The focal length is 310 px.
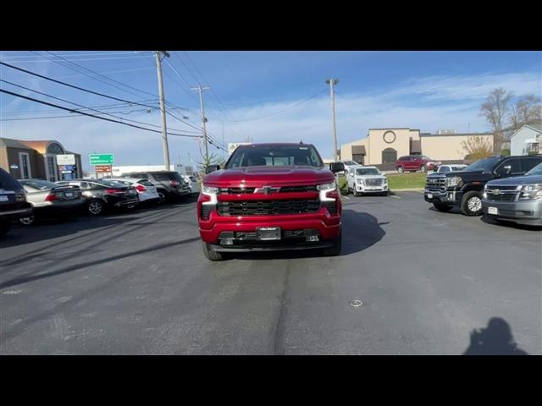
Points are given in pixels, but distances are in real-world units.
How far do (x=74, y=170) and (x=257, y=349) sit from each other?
4344cm

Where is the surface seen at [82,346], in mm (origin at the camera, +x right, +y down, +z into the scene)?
(-1579, 1203, 2609)

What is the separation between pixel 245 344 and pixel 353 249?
11.3 ft

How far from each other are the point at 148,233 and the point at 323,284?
18.1 feet

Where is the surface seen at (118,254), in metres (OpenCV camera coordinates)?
(-2.83, 0.95, 5.80)

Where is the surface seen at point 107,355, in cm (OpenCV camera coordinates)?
(-130, 121, 247)

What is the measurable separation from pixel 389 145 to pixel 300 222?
45.3m

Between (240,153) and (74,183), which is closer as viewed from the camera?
(240,153)

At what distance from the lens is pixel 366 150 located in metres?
47.2

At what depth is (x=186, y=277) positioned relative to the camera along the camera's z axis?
14.2 ft

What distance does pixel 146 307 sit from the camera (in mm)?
3377

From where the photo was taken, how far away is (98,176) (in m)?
42.1

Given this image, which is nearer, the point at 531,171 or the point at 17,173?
the point at 531,171

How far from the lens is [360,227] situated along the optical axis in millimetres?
7586

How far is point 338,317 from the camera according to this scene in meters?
2.98

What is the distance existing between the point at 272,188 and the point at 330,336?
2.00 m

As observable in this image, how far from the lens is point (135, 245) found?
21.2 ft

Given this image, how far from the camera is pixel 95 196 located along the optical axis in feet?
39.3

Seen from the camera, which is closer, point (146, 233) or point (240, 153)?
point (240, 153)

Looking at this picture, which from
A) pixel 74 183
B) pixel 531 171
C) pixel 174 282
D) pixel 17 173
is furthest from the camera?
pixel 17 173

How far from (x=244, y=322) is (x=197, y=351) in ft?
1.86

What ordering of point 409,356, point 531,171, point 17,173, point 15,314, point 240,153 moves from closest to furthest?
point 409,356, point 15,314, point 240,153, point 531,171, point 17,173

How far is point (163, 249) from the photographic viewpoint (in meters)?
6.02
